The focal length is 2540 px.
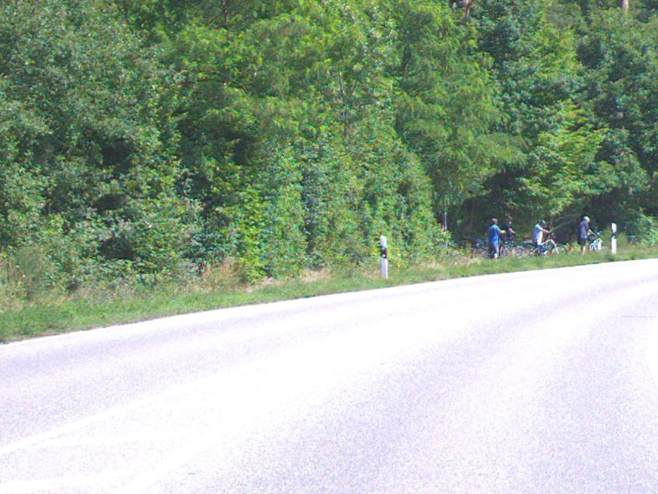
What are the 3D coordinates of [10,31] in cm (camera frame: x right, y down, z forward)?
(-575, -385, 4627)

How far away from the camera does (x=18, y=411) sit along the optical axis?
19.5 meters

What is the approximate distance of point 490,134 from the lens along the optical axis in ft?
262

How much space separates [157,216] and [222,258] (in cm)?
436

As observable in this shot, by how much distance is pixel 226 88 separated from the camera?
180ft

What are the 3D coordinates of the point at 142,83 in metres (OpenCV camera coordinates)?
(-3.67, -3.21, 50.57)

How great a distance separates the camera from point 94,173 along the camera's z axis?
48.2 meters

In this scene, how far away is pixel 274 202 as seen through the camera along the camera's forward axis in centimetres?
5712

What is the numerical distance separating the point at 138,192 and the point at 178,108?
6.05 ft

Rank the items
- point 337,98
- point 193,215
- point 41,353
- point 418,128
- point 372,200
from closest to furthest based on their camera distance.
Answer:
point 41,353 < point 193,215 < point 337,98 < point 372,200 < point 418,128

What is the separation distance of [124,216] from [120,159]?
115cm

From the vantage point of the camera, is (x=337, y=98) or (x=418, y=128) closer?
(x=337, y=98)

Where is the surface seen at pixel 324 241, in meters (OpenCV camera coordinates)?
(-0.11, -0.13, 62.35)

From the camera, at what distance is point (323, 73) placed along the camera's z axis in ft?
191

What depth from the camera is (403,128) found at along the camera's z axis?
234 ft

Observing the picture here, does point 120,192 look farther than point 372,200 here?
No

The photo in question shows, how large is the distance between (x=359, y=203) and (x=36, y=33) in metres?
20.0

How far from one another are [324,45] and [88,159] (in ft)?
25.3

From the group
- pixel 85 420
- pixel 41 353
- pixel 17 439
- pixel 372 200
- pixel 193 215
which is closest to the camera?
pixel 17 439

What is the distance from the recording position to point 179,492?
1407 cm

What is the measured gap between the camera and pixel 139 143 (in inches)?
1983

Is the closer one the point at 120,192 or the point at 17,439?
the point at 17,439

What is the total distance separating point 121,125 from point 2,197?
3.54 m
